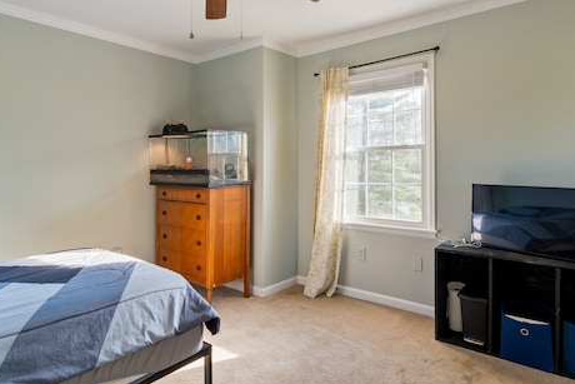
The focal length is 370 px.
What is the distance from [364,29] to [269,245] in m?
2.24

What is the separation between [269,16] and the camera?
3.05 metres

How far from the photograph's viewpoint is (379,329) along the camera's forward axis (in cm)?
290

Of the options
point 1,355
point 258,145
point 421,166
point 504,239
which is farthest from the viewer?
point 258,145

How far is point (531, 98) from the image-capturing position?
98.5 inches

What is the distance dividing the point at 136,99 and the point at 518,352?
3.85m

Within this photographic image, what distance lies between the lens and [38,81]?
3.18m

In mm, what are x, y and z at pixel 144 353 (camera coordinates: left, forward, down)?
(632, 1765, 715)

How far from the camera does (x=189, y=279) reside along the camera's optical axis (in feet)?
12.0

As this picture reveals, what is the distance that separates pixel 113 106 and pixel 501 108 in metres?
3.42

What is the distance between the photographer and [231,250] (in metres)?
3.58

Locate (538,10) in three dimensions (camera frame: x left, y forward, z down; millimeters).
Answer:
(-1777, 2439, -1283)

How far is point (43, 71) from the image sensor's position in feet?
10.5

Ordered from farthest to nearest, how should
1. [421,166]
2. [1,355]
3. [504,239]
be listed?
[421,166] > [504,239] > [1,355]

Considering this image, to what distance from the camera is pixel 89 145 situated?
3.50 meters

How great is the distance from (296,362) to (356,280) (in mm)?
1258

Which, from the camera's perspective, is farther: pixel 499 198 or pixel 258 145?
pixel 258 145

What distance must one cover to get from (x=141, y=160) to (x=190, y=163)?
572 mm

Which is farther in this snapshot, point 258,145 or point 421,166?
point 258,145

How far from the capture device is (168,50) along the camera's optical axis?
3987mm

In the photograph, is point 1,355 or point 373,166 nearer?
point 1,355

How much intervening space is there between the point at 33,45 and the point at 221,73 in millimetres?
1626

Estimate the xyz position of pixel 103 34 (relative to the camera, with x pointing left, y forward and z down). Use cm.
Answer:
(170, 349, -147)
